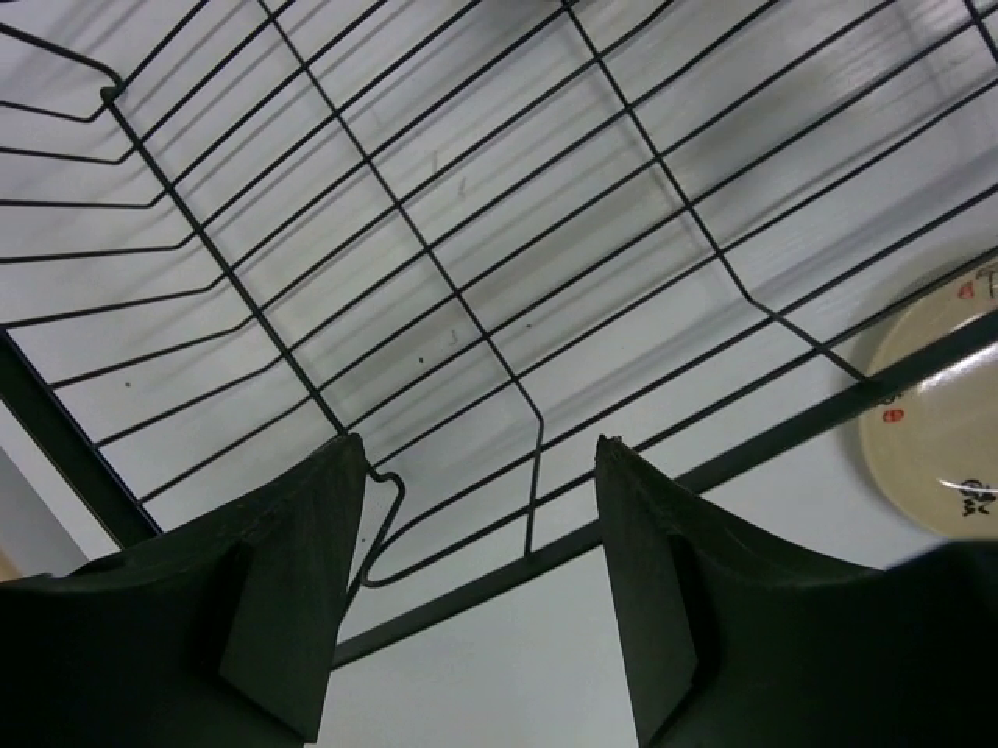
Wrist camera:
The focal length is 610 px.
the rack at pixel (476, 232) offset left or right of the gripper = left by 7 mm
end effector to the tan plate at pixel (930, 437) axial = 90 mm
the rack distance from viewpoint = 322 mm
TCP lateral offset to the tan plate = right by 224 mm
